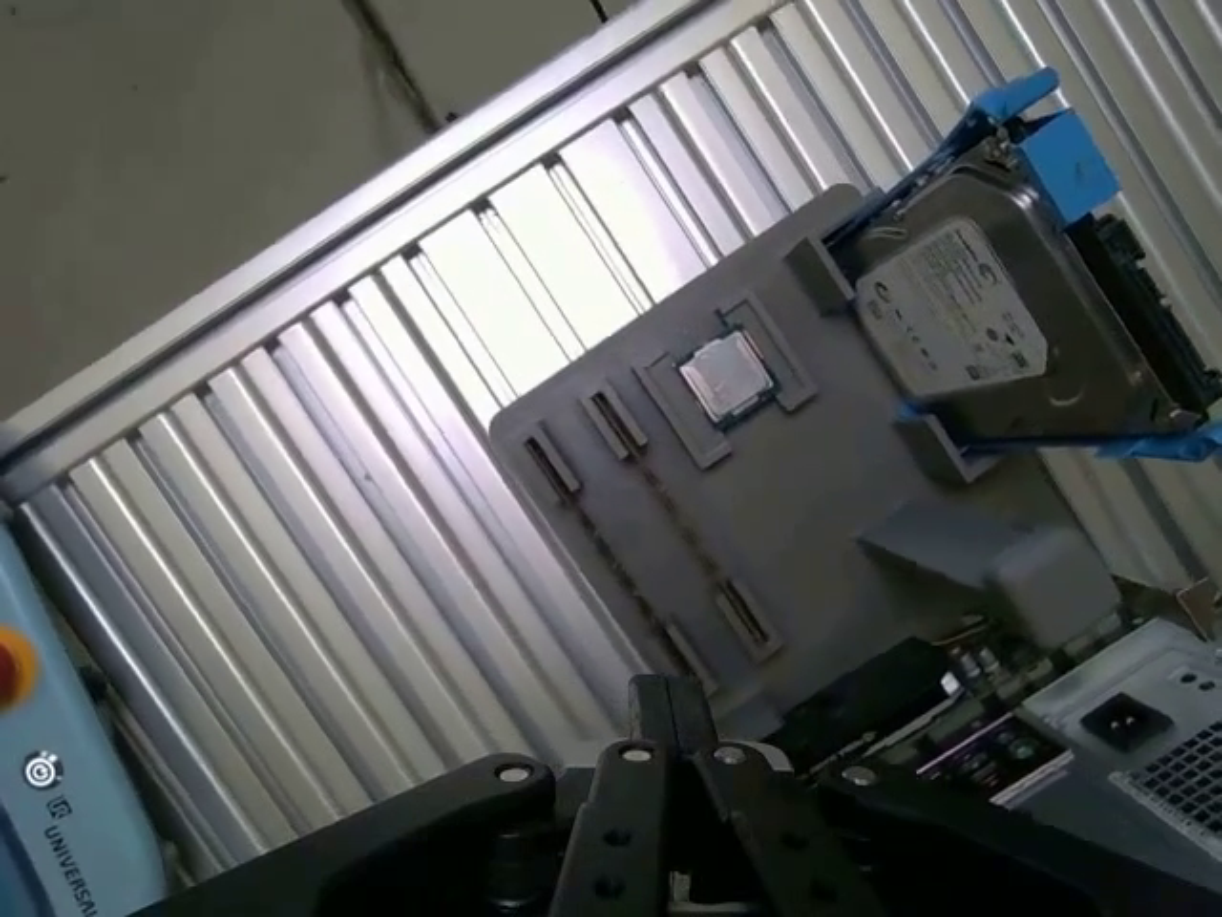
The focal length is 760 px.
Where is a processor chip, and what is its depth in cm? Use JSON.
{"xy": [728, 377], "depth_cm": 34.0}
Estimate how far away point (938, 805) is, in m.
0.095
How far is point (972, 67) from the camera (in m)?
0.355
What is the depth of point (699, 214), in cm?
35.5
